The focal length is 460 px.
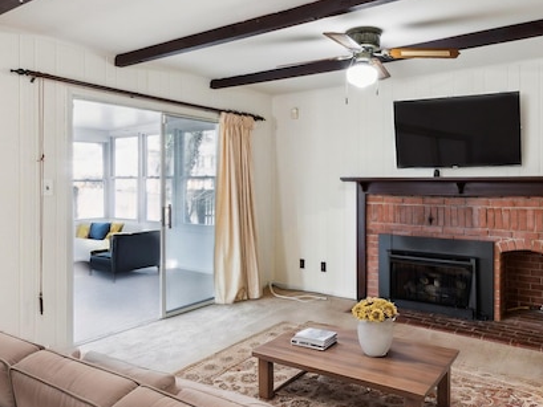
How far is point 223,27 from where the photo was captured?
331 cm

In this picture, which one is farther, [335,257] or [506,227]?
[335,257]

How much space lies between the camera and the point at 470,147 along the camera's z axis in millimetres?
4308

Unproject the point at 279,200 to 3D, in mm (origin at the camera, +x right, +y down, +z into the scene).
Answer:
(110, -33, 5831)

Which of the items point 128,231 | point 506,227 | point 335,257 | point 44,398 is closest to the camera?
point 44,398

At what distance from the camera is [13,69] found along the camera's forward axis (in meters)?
3.42

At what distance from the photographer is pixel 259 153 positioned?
18.6ft

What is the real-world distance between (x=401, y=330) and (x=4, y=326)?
10.4ft

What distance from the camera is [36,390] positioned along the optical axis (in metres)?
1.40

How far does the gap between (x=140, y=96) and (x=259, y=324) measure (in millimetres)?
2381

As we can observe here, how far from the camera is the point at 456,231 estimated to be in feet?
14.6

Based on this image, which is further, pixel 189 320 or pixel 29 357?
pixel 189 320

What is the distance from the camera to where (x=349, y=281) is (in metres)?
5.24

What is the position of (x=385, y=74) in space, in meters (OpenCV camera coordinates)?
(0.89, -0.99, 3.51)

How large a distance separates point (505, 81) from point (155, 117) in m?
4.70

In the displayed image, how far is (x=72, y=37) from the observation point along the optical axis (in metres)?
3.62

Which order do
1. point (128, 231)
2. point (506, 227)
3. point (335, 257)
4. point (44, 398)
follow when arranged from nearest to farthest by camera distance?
point (44, 398) → point (506, 227) → point (335, 257) → point (128, 231)

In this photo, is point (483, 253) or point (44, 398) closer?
point (44, 398)

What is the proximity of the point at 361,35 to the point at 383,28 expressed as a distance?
16 cm

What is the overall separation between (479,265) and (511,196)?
0.71 m

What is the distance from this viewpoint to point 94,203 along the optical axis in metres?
8.07

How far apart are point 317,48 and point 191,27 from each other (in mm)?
1061

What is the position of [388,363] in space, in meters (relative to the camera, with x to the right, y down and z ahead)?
(0.64, 0.88, 2.49)
